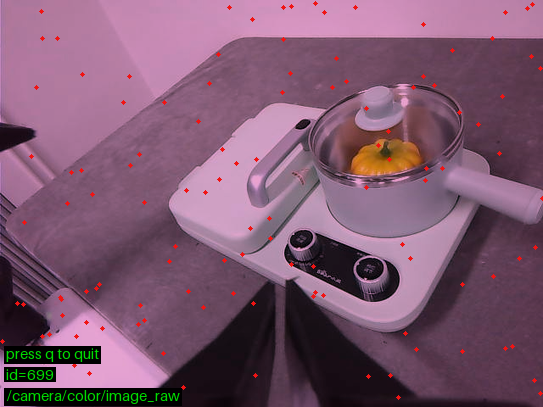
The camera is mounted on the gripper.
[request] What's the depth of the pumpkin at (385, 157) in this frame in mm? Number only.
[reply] 429
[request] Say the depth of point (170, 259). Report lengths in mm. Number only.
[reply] 571
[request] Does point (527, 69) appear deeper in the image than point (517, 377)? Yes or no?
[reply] Yes.
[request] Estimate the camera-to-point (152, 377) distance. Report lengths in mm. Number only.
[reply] 449
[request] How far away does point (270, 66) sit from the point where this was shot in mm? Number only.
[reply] 927
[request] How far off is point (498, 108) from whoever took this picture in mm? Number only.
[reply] 581
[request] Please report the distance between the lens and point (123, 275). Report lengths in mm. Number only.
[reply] 578
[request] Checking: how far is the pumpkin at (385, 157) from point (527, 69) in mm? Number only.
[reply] 383
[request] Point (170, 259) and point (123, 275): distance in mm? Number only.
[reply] 77
